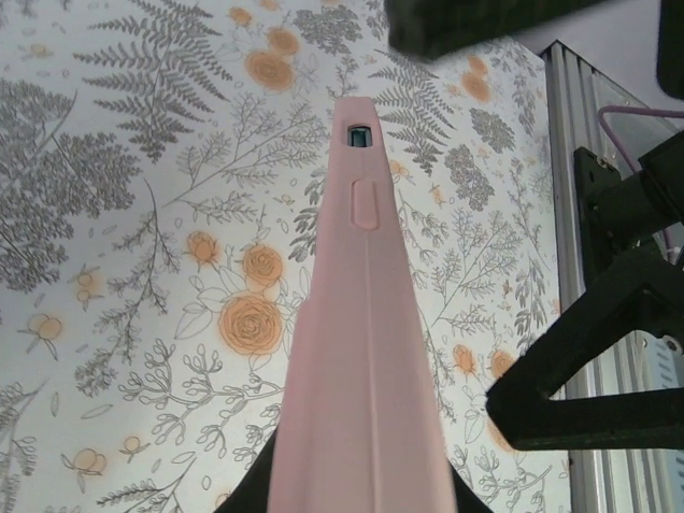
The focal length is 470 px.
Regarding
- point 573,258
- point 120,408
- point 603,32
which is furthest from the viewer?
point 603,32

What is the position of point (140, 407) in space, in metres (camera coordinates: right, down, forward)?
(-0.102, 0.076, 0.234)

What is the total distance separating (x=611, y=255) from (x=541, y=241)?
88mm

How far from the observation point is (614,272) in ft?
0.458

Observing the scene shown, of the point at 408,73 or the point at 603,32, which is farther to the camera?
the point at 603,32

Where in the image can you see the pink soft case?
(361, 354)

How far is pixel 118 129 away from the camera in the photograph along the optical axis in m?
0.292

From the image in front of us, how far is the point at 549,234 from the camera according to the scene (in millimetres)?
462

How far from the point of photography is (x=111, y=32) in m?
0.320

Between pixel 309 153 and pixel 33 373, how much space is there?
9.04 inches

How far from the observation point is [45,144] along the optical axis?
26.7 cm

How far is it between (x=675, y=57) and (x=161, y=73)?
30.9 centimetres

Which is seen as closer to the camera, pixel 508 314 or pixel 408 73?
pixel 508 314

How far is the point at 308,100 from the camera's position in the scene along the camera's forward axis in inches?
15.09

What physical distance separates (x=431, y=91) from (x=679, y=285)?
1.258 ft

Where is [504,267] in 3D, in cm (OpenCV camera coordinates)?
(14.4, 0.9, 41.1)

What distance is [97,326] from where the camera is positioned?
241 mm

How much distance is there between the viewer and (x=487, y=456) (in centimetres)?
32.0
